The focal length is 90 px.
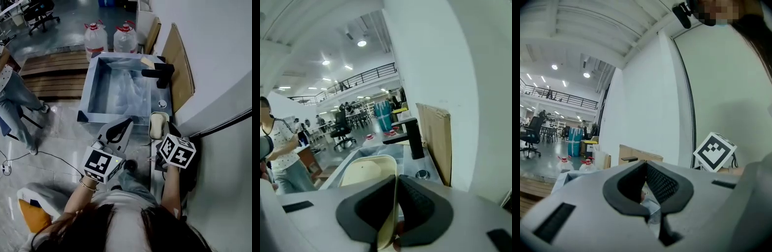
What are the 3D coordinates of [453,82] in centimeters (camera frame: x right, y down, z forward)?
(11.7, -7.9, 13.1)

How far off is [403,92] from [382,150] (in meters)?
4.50

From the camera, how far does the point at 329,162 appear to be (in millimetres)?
2134

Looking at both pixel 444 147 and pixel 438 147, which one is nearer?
pixel 444 147

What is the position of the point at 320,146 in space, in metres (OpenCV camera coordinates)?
(-2.546, 0.780, 3.295)

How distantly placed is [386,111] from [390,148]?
7.249ft

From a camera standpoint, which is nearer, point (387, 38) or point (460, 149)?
point (460, 149)

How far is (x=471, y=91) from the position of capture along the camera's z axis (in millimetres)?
90

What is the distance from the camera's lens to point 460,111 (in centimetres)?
13.3

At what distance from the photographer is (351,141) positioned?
2989 mm

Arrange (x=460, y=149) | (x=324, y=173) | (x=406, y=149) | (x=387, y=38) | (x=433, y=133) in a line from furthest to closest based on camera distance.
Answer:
1. (x=387, y=38)
2. (x=324, y=173)
3. (x=406, y=149)
4. (x=433, y=133)
5. (x=460, y=149)

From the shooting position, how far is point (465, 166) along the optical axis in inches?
5.45

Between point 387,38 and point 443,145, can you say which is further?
point 387,38

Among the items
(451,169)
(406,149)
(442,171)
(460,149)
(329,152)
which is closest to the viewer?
(460,149)

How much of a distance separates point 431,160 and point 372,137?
3.511 ft

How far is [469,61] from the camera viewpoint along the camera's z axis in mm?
76

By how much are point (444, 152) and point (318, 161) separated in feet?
10.15

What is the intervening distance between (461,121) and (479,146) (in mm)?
57

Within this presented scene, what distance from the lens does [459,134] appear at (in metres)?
0.15

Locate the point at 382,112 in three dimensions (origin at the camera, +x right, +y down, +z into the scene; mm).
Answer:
(-114, -386, 2761)

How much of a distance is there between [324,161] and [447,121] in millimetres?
2904

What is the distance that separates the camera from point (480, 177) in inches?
4.19

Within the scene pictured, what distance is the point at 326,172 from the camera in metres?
1.78
